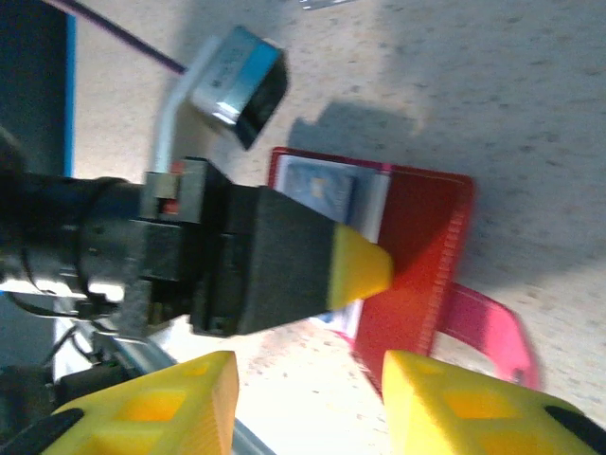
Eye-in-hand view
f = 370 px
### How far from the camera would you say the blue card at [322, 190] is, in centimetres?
21.4

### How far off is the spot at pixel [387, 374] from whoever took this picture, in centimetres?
8.6

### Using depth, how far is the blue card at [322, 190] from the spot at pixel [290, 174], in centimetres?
2.8

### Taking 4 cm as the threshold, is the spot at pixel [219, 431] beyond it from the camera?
yep

